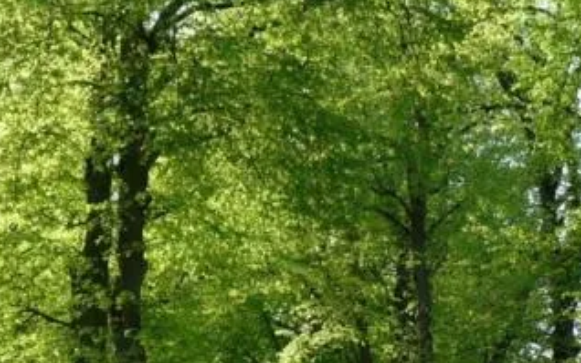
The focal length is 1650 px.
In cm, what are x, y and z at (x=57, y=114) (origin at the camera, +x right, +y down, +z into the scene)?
(-344, -101, 2437)

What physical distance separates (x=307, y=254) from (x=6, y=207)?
9.88 meters

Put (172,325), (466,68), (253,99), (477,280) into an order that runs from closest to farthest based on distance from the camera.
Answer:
(253,99)
(172,325)
(466,68)
(477,280)

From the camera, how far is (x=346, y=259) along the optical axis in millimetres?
40380

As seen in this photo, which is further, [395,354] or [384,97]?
[395,354]

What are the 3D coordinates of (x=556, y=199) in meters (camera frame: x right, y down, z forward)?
(6.45, 0.46, 41.21)

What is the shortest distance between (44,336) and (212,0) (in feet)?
21.5

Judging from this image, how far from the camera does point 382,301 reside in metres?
44.3

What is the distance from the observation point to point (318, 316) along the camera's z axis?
135ft

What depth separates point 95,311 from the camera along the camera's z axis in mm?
28281

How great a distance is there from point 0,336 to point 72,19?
7629 millimetres

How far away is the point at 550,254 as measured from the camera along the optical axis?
3635 cm

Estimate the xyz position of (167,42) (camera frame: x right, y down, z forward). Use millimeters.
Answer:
(-1785, -2012, 24034)

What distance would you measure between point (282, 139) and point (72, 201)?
517 cm

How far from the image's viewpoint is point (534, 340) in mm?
41595

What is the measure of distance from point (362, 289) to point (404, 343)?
734 cm

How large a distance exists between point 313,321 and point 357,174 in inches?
717

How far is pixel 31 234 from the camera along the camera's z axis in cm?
2643

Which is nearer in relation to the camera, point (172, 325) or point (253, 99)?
point (253, 99)

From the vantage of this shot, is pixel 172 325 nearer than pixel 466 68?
Yes

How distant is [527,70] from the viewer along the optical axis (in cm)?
3486

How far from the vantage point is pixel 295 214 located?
24.9 m

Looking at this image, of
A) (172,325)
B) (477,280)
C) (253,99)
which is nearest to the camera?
(253,99)
